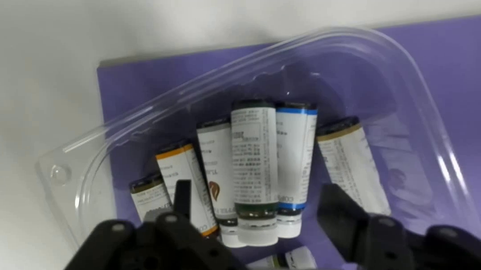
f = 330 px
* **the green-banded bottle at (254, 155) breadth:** 2.5 cm
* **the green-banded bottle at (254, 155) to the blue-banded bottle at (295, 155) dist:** 2.2 cm
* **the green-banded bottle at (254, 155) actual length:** 8.5 cm
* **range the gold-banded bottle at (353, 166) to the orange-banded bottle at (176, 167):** 9.8 cm
